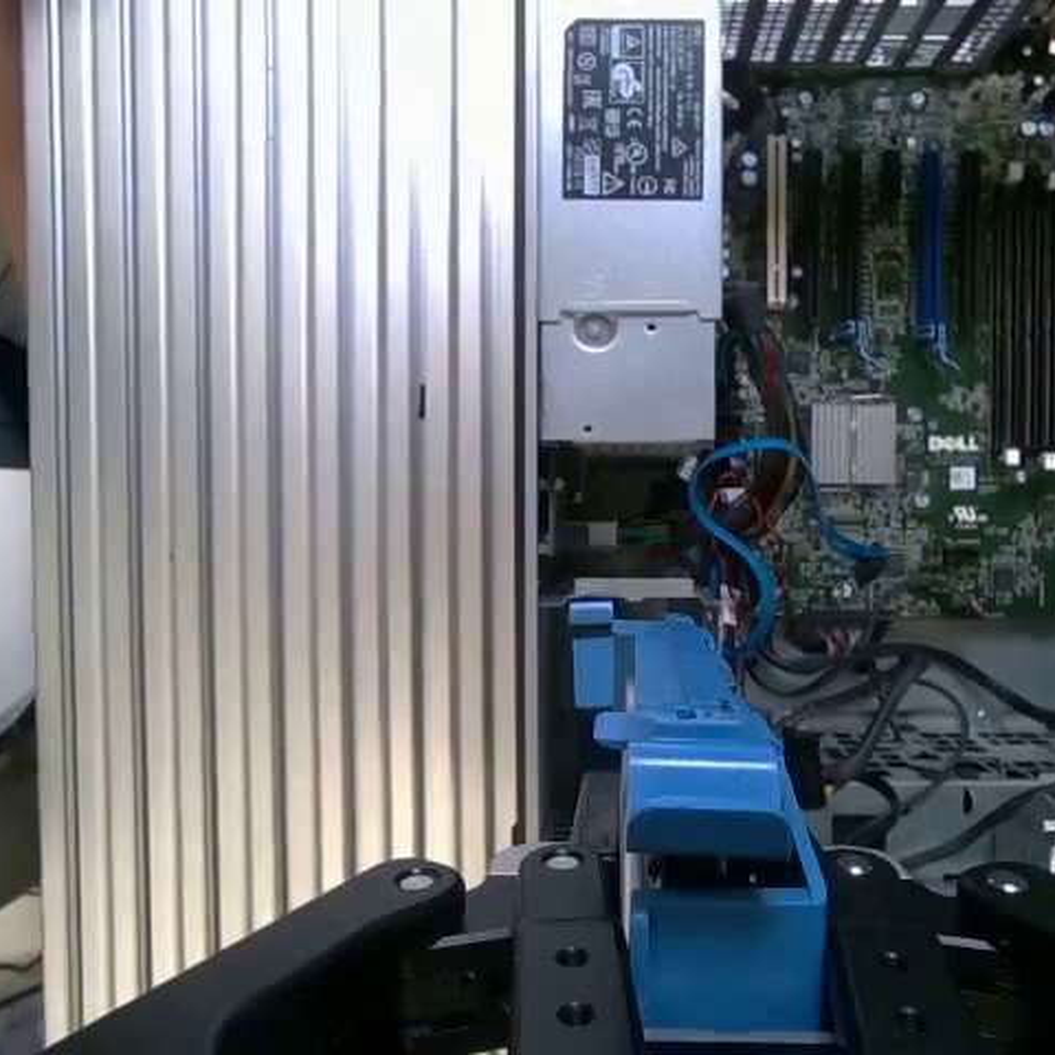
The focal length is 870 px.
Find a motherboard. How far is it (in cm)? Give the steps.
Position in the image: (1031, 280)
Opposite edges: (1017, 73), (1017, 614)
Size in the image = 614 - 73 = 541 px
Real size ~ 28.3 cm
Depth = focal length * real size / size in the image = 870 * 28.3 / 541 = 45.5 cm
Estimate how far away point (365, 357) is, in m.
0.471
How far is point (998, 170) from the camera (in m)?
0.448
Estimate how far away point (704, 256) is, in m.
0.308
